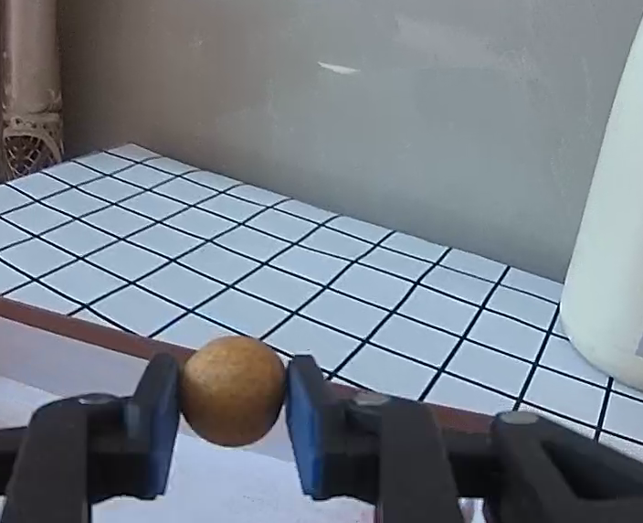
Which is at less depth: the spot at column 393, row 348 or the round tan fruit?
the round tan fruit
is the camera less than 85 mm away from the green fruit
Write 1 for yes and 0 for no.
not found
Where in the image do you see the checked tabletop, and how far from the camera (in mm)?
column 251, row 248, 473 mm
